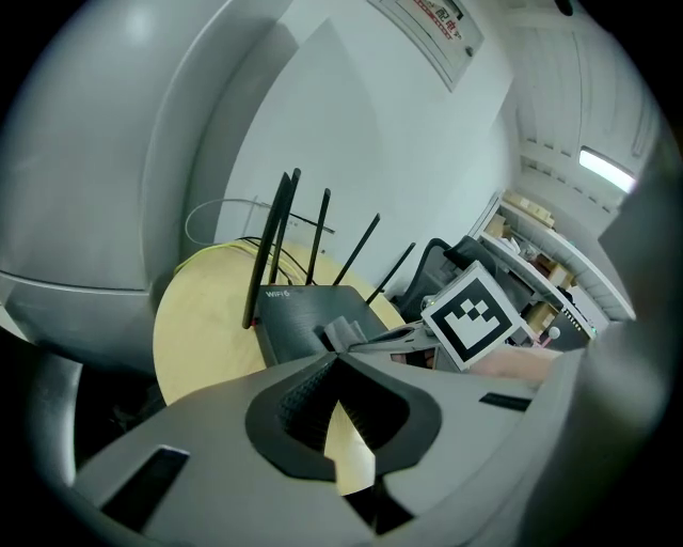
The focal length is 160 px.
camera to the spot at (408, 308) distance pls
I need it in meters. 0.879 meters.
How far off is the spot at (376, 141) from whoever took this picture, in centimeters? Maybe 46.3 centimeters.
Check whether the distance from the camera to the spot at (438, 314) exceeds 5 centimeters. yes
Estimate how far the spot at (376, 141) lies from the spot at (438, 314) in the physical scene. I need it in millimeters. About 595 millimeters.
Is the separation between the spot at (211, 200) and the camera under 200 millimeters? no
